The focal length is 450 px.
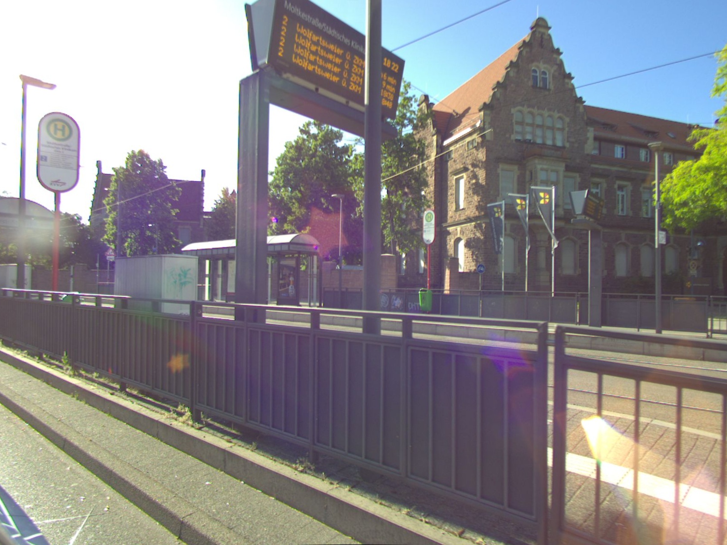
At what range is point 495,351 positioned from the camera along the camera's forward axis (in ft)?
32.8

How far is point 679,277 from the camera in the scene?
32.2m

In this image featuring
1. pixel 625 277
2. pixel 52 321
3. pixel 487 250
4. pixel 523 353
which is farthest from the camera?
pixel 625 277

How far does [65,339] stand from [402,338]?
8.33 m

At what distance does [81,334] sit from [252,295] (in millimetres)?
3232

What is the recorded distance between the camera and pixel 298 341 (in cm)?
1117

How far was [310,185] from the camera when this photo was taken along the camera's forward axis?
50.5 meters

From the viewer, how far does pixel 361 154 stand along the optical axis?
8.64 ft

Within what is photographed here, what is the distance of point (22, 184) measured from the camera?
7.75 m

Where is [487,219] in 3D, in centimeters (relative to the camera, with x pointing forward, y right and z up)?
(3198, 870, 364)

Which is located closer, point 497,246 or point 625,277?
point 497,246

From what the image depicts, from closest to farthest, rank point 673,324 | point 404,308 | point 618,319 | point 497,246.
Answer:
point 673,324 < point 618,319 < point 404,308 < point 497,246

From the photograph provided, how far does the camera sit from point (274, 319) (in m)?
17.3

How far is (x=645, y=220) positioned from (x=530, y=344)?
33867mm

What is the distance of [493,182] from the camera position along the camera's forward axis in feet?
106

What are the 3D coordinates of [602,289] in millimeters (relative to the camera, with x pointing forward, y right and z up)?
(12034, 6294, -438)

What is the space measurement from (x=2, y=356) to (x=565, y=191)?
3562cm

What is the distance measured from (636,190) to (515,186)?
1257cm

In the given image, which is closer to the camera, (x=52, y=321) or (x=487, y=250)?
(x=52, y=321)

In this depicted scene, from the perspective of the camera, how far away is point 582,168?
35125 mm

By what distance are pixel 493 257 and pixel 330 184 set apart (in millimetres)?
27516

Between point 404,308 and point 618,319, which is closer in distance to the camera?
point 618,319

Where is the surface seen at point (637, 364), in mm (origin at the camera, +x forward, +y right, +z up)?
(8661, 5179, -1680)
